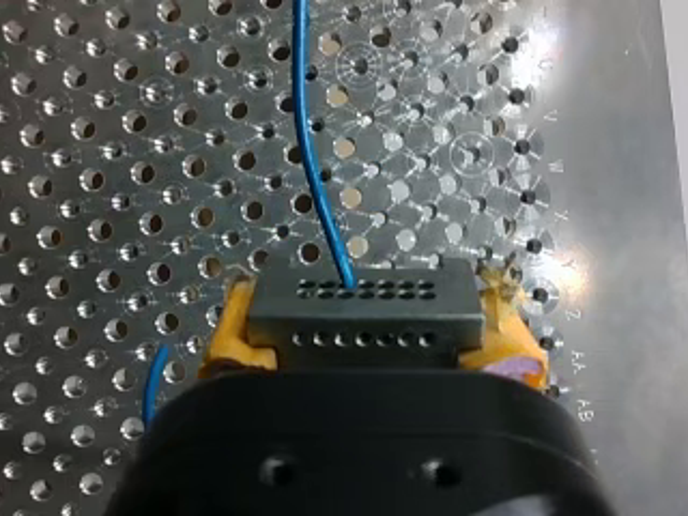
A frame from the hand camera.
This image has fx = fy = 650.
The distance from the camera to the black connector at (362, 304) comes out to 5 inches.
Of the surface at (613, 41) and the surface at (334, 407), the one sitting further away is the surface at (613, 41).
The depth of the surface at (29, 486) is 11 inches.
